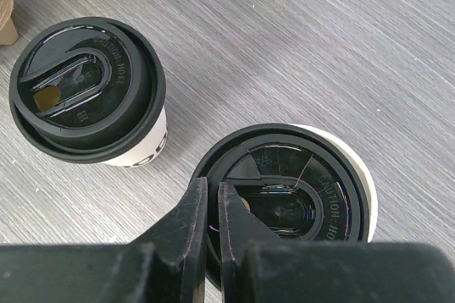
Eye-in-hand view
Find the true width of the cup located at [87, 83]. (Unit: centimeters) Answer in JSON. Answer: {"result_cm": 8.0}
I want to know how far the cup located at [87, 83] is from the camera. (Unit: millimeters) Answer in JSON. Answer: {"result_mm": 180}
